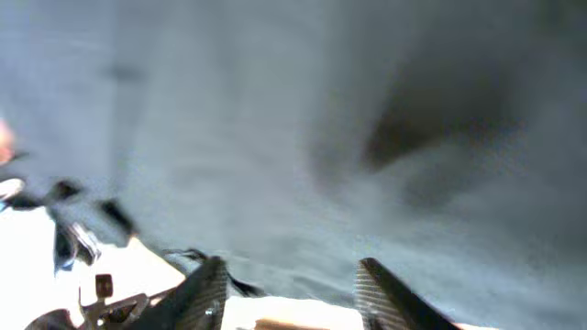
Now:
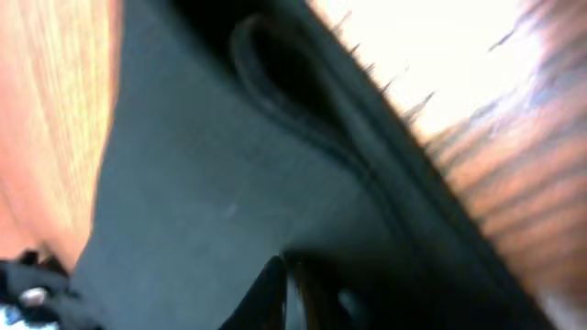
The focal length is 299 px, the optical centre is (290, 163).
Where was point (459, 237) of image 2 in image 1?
moved
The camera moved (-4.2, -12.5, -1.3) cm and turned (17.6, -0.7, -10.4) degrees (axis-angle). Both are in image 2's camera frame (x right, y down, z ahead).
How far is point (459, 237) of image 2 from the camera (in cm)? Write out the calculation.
In image 1: it moved, so can't triangulate
Depth ≈ 6.4 cm
